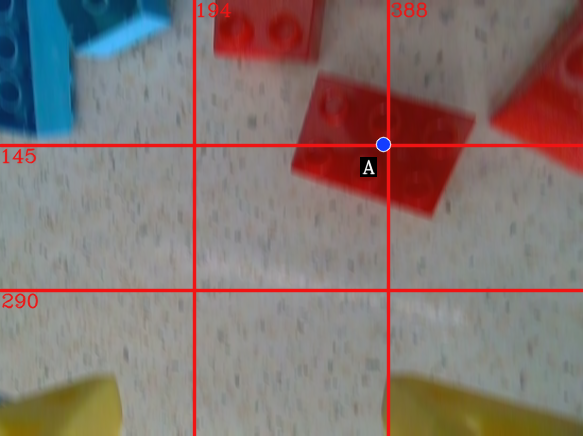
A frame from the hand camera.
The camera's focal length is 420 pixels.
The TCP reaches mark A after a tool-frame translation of 4.0 cm right, 4.3 cm up and 5.7 cm forward.
